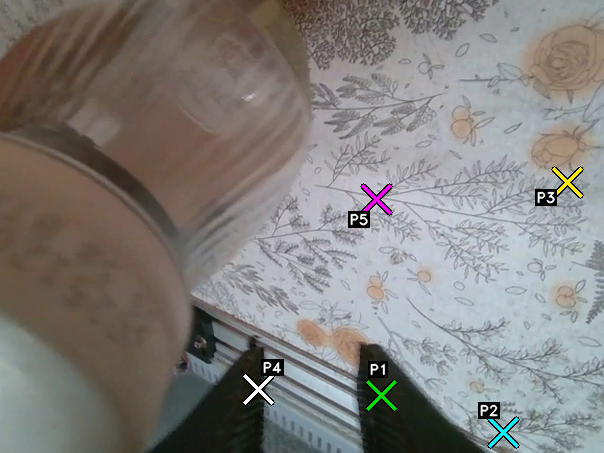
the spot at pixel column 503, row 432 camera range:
27.7 cm
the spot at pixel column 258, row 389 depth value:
8.3 cm
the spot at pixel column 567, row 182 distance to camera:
19.2 cm
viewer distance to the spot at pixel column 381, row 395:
6.7 cm
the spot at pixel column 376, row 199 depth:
25.7 cm
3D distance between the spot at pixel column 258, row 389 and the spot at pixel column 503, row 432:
26.8 cm
